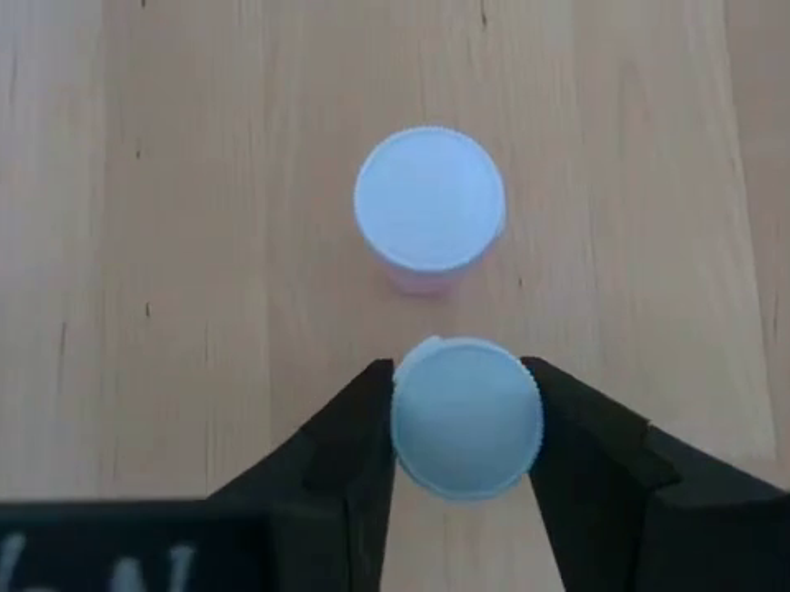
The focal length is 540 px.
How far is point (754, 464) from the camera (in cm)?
14.5
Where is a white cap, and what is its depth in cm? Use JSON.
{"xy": [466, 403], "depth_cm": 8.7}
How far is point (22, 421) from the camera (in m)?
0.149
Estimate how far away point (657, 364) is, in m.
0.148
